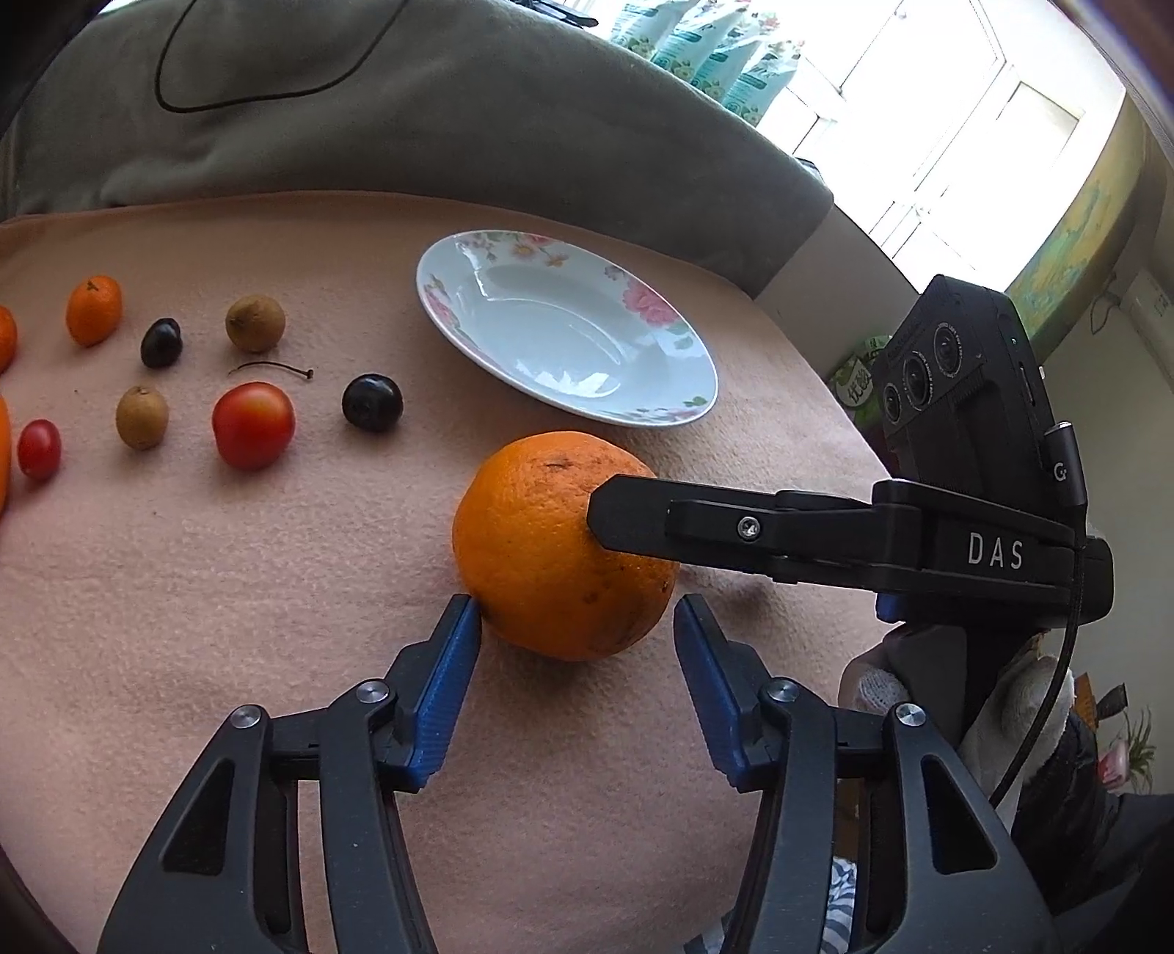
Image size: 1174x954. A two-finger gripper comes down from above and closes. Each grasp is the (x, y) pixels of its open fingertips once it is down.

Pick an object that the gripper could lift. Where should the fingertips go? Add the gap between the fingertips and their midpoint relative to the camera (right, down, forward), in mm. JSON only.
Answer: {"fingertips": [[185, 458], [327, 418]], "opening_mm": 60, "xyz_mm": [-119, -19, 134]}

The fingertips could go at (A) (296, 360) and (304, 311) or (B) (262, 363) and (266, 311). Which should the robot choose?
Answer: B

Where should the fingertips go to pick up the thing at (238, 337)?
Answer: [[205, 354], [307, 323]]

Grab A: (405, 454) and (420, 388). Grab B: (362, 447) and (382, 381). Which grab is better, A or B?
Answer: B

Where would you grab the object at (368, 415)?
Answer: [[329, 401], [418, 422]]

